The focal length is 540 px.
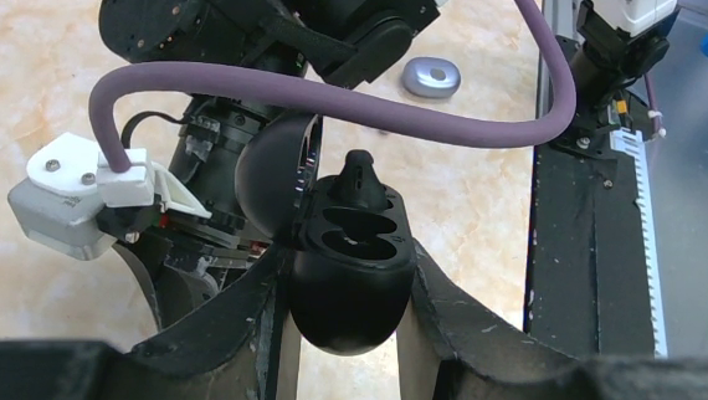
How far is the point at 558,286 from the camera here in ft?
1.61

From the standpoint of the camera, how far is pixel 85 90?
0.49 metres

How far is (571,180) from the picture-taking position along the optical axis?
1.852 feet

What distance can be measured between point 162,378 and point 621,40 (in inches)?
22.78

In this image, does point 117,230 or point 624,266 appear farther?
point 624,266

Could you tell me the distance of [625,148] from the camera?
2.002ft

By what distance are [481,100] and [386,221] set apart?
0.52m

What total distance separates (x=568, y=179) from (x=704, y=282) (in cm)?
16.1

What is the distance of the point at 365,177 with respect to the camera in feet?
0.43

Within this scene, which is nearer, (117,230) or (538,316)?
(117,230)

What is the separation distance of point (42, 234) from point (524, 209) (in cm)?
43.1

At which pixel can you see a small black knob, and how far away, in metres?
(359, 177), 0.130 metres

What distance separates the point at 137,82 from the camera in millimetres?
140

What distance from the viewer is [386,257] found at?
11.6 centimetres

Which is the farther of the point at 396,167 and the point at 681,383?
the point at 396,167

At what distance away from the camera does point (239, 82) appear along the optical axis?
0.407ft

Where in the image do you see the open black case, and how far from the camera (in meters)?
(354, 244), 0.113 meters

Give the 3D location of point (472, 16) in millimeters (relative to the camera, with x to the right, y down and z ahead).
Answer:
(154, -238, 691)

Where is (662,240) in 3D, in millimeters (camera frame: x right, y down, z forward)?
(313, 41, 547)
